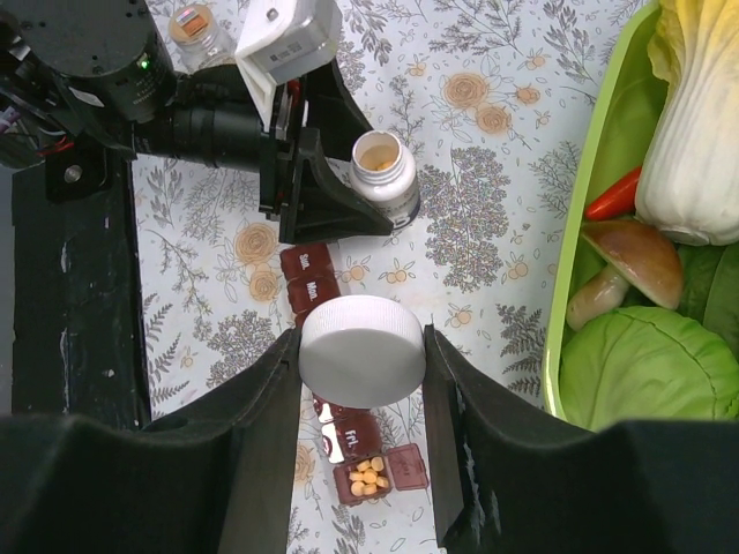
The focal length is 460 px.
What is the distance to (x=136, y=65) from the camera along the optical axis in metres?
0.215

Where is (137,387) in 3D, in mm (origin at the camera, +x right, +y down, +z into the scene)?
(-200, 90, 388)

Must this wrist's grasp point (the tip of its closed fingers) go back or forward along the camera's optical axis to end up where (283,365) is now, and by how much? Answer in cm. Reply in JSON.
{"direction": "back", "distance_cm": 3.9}

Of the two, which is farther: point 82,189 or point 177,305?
point 82,189

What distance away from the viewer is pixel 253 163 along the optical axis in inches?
11.73

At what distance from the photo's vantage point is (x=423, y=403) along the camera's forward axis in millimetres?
88

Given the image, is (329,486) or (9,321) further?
(9,321)

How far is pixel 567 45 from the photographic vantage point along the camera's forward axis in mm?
412

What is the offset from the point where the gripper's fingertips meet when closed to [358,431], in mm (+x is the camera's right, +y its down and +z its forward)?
(-7, 86, 171)

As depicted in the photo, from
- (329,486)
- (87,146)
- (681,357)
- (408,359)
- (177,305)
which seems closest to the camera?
(408,359)

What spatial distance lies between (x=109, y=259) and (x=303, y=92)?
0.270 m

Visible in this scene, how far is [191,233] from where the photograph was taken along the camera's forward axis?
41.9 centimetres

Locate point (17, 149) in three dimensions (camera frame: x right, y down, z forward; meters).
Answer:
(-0.382, -0.144, 0.487)

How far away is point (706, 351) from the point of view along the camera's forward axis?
9.14 inches

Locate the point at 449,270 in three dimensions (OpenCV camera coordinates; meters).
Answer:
(0.065, -0.009, 0.368)

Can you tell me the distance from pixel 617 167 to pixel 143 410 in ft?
1.455

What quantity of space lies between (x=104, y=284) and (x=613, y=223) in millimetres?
431

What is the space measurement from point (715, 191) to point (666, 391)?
0.123 metres

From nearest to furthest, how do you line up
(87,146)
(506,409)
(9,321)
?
(506,409) < (9,321) < (87,146)

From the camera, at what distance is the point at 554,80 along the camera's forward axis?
40.3 centimetres

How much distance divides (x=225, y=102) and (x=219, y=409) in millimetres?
253

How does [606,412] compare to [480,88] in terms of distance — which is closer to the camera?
[606,412]

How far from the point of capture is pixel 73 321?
41.4cm

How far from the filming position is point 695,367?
22.9 centimetres

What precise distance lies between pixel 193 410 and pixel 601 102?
324 millimetres

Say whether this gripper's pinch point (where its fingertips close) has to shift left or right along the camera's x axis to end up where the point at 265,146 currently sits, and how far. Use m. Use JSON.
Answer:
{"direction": "left", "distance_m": 0.062}

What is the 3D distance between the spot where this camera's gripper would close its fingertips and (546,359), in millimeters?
154
